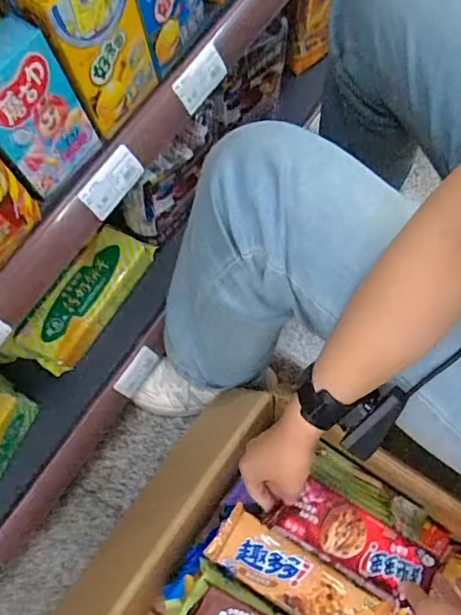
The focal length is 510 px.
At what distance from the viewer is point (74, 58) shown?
492 millimetres

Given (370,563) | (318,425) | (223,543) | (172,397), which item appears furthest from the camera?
(172,397)

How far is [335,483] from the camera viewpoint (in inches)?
25.48

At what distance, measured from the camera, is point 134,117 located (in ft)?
1.971

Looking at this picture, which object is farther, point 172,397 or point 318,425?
point 172,397

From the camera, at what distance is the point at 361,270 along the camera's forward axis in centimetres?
43.3

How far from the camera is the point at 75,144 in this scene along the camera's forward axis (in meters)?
0.549

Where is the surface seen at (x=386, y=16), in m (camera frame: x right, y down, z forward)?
(0.165, -0.294, 0.536)

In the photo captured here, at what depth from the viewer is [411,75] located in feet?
1.843

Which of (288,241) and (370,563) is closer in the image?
(288,241)

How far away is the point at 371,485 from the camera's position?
0.648 m

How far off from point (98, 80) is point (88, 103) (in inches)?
0.95

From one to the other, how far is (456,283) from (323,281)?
0.393 feet

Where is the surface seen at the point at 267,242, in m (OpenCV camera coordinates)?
(0.035, -0.052, 0.435)

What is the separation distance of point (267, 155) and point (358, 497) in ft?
1.493

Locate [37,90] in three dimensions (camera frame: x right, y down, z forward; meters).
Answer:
(-0.162, -0.182, 0.480)

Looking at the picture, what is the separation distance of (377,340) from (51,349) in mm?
530

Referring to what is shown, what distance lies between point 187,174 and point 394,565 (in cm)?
57.8

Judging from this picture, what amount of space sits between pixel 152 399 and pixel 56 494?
21.6 cm

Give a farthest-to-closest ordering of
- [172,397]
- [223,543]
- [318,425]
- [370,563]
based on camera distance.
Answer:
[172,397], [223,543], [370,563], [318,425]

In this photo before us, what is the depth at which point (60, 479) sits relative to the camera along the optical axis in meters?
0.842

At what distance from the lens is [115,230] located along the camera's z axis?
816 mm
